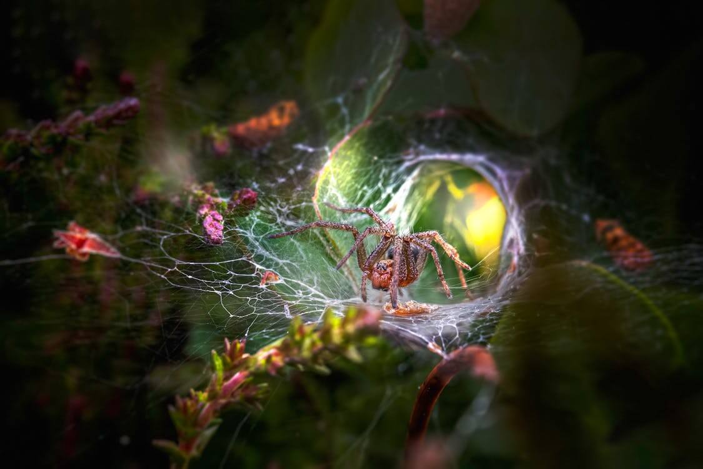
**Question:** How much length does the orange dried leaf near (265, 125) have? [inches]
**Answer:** Somewhere around 0.5 in.

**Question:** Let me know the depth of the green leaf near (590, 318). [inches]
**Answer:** Roughly 3.4 in.

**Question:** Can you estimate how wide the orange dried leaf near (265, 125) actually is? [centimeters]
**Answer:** 0.5 cm

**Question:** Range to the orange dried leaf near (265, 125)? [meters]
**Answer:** The camera is 0.101 m from the orange dried leaf near (265, 125).

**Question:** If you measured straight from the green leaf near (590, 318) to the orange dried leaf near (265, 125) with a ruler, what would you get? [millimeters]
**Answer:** About 63 mm.

